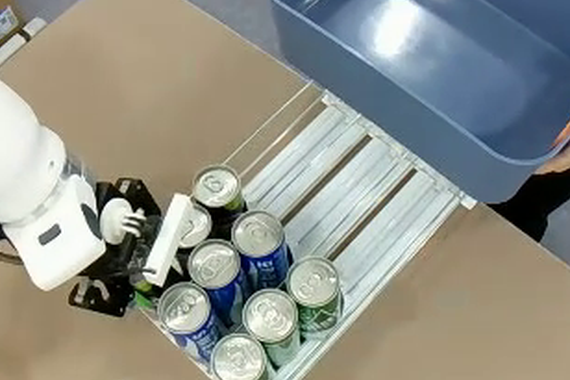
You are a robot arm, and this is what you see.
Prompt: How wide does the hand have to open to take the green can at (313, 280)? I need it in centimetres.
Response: 4.4cm

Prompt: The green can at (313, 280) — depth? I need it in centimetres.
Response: 63.3cm

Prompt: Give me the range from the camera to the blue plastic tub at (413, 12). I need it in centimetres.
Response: 66.0cm

